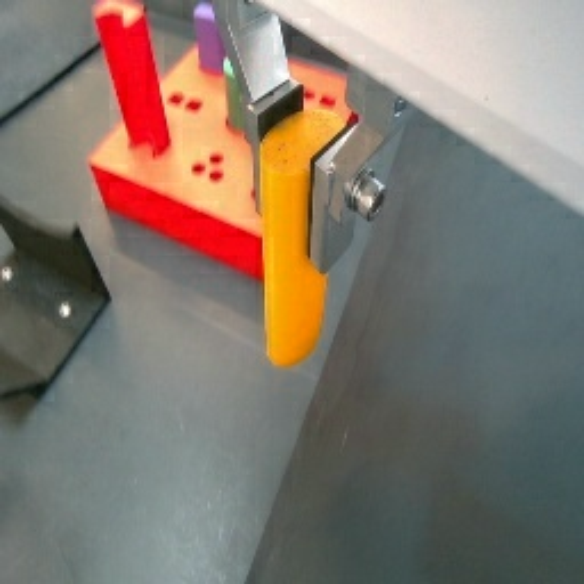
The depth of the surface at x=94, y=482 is 26.7 centimeters.
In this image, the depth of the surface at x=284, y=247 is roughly 14.3 centimeters.
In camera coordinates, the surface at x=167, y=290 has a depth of 35.1 centimeters.
